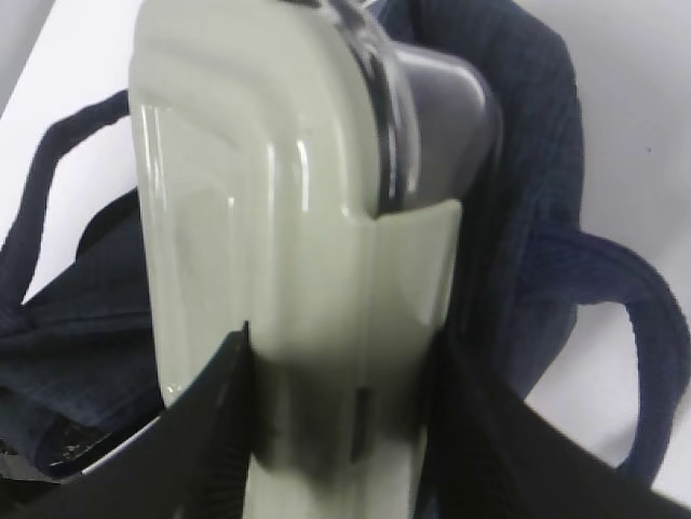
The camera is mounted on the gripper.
Input: Compute the depth of pixel 554,438 in camera coordinates. Report lengths in m.
Output: Around 0.076 m
Input: Looking at this photo, is pixel 292,209 farther from the camera than pixel 631,195? True or false?
Output: False
Input: Find the real distance, not the image one, between pixel 278,296 and pixel 631,195. Report lengths in m.
Output: Around 0.206 m
Input: What is the distance between the camera and pixel 82,495, in m?
Output: Around 0.062 m
Input: Which is the closer of the two, pixel 278,296 or pixel 202,469?
Output: Pixel 202,469
Input: Less than 0.06 m between the lens and pixel 354,348? True or false?
Output: False
